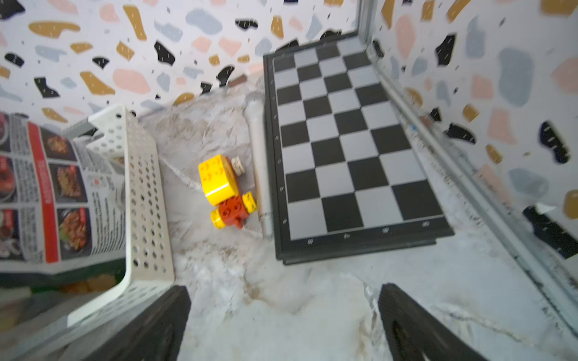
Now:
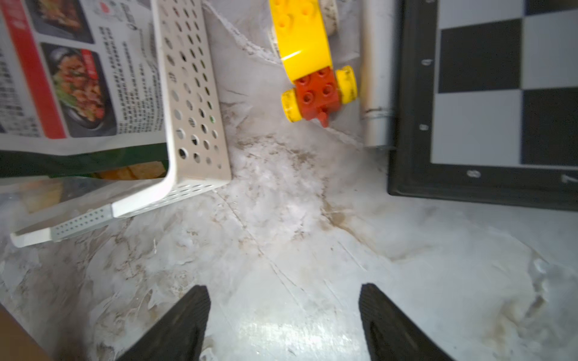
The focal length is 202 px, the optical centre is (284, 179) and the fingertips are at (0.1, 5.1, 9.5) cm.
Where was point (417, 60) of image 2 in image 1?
[277, 188]
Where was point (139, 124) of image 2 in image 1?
[106, 246]
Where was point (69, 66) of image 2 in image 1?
[70, 218]
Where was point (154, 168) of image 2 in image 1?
[107, 281]
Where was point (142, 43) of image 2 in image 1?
[116, 196]
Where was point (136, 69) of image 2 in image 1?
[110, 212]
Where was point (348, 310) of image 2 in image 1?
out of view
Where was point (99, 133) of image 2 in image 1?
[79, 256]
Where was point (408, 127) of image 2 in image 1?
[277, 222]
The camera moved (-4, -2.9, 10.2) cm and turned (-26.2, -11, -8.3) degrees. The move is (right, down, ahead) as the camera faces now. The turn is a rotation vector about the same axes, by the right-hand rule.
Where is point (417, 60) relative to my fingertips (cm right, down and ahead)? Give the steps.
In image 1: (277, 188)
Lens distortion: small
With the camera's turn undone = (277, 188) rotated by (26.2, 11, 8.3) degrees = (324, 92)
Shift in x = 324 − 417 = -93 px
Pixels from centre = 324 − 284 = 40 px
Depth = (focal length × move right − pixels from centre × move ahead) ÷ shift = (202 × (-4) − 40 × 10.2) ÷ (-93) = (-808 − 408) ÷ (-93) = -1216 ÷ (-93) = 13.1 cm
Right of the camera ≈ 8.6 cm
Down from the camera ≈ -7.2 cm
Offset = (right, down, depth) − fingertips = (8.6, -7.2, 13.1) − (0.1, 5.1, 9.5) = (8.5, -12.3, 3.6) cm
Would closing now pinch that exact spot? no
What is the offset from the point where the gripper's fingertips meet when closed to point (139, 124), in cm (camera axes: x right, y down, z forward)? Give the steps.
In image 1: (106, 246)
Lens distortion: small
With the camera's turn undone = (106, 246) rotated by (26.2, 11, 8.3) degrees = (167, 129)
Shift in x = 167 − 139 = 28 px
Pixels from centre = 167 − 284 = -117 px
Depth = (focal length × move right − pixels from centre × move ahead) ÷ shift = (202 × (-4) − (-117) × 10.2) ÷ 28 = (-808 − (-1193.4)) ÷ 28 = 385.4 ÷ 28 = 13.8 cm
Right of the camera ≈ -9.8 cm
Down from the camera ≈ -3.6 cm
Offset = (right, down, depth) − fingertips = (-9.8, -3.6, 13.8) − (0.1, 5.1, 9.5) = (-9.9, -8.7, 4.3) cm
Would closing now pinch that exact spot? no
